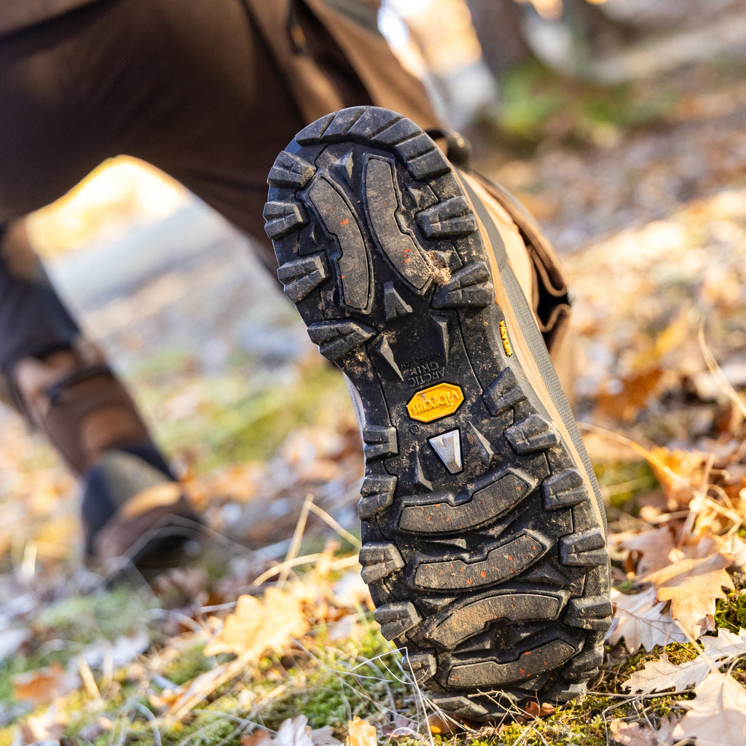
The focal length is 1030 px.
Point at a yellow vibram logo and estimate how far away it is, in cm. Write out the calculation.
Pixel: (435, 402)
Endpoints: (408, 411), (462, 393)
Size in the image = √((462 − 408)² + (411 − 393)²) = 57 px
Physical size ≈ 2.8 cm
Distance from the camera = focal length × physical size / size in the image = 1030 × 2.8 / 57 = 50.6 cm
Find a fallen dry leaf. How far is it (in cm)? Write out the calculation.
Pixel: (259, 626)
Endpoints: (205, 651), (300, 607)
Size in the image = √((300 − 205)² + (651 − 607)²) = 105 px
Physical size ≈ 6.1 cm
Distance from the camera = focal length × physical size / size in the image = 1030 × 6.1 / 105 = 59.8 cm
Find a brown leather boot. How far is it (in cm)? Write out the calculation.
Pixel: (447, 415)
Endpoints: (349, 111), (537, 702)
Size in the image = √((537 − 349)² + (702 − 111)²) = 620 px
Physical size ≈ 29.5 cm
Distance from the camera = focal length × physical size / size in the image = 1030 × 29.5 / 620 = 49.0 cm
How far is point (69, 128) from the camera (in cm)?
58.6
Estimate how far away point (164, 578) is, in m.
0.798
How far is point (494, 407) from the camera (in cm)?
48.3
